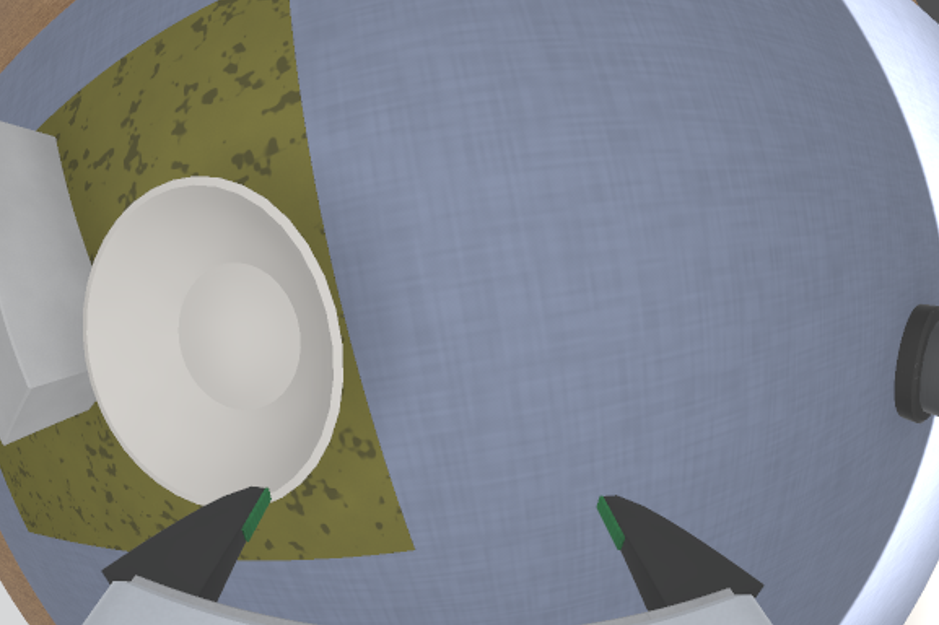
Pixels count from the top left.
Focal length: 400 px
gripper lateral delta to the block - 0.181 meters to the left
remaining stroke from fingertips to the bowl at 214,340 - 0.065 meters
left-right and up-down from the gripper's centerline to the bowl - 0.094 meters to the left, then 0.024 meters up
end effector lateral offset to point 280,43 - 0.070 meters to the left
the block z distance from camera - 0.102 meters
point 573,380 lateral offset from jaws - 0.055 meters to the right
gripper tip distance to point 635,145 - 0.153 meters
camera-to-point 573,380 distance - 0.152 meters
